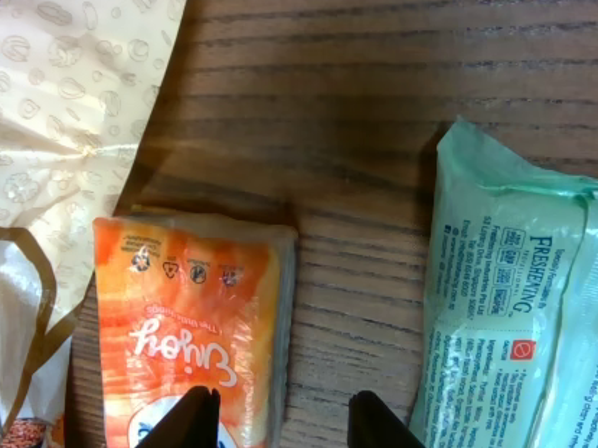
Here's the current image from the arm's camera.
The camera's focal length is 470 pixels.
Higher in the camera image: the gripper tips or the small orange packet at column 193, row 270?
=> In the camera image, the small orange packet at column 193, row 270 appears higher than the gripper tips.
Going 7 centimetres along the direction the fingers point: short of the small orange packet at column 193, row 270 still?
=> No
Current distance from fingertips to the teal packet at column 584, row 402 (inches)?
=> 2.8 inches.
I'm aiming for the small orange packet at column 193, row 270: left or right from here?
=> Should be left.
